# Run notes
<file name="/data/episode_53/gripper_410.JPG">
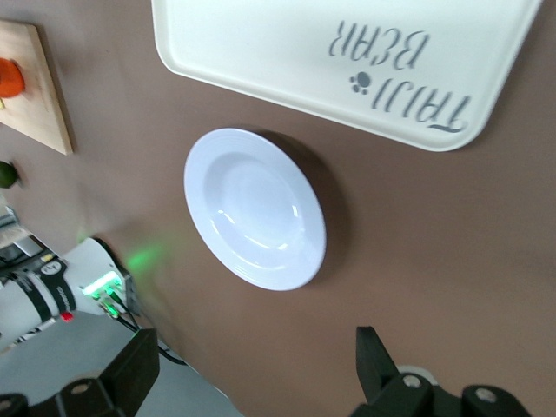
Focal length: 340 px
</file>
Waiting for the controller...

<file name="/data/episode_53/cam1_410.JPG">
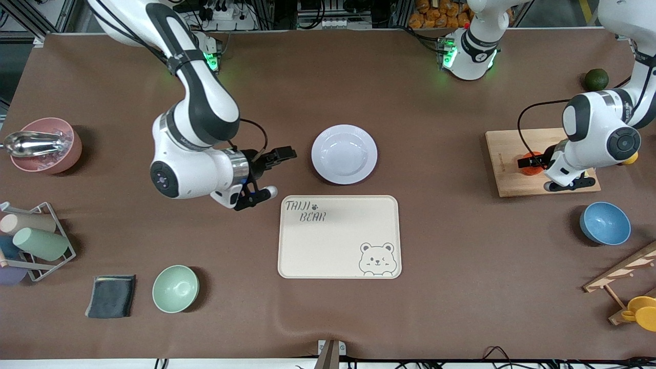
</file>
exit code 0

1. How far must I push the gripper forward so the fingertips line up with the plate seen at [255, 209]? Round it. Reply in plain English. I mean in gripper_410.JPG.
About 29 centimeters, forward only.
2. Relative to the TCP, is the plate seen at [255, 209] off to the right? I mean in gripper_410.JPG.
No
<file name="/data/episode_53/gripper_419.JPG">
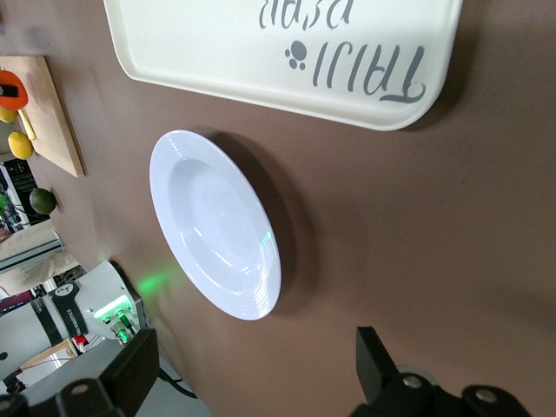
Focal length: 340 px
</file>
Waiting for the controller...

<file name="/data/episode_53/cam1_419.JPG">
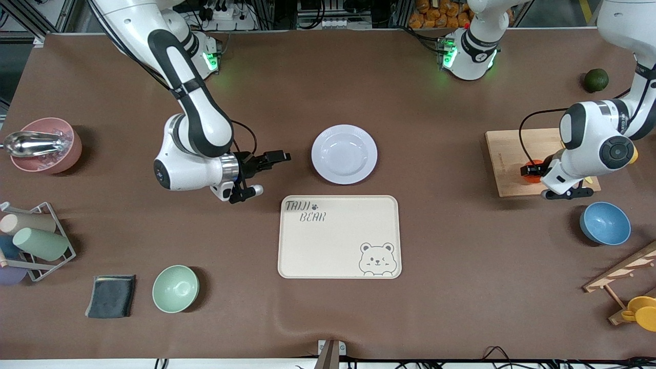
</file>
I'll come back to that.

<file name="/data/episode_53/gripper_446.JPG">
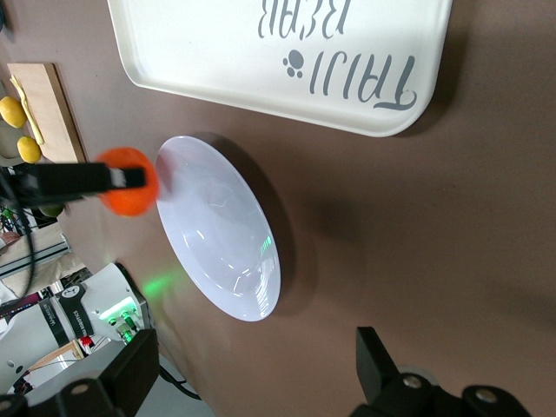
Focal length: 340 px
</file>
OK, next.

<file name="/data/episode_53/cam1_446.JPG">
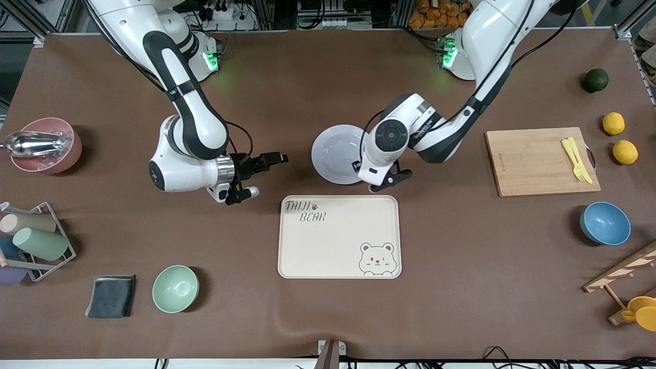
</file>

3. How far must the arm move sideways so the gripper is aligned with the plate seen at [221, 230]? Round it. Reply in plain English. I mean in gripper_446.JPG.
It's 6 centimeters to the left.
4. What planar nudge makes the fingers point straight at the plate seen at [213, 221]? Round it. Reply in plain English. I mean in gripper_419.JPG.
Move 7 centimeters to the left and 2 centimeters up to align with the plate seen at [213, 221].
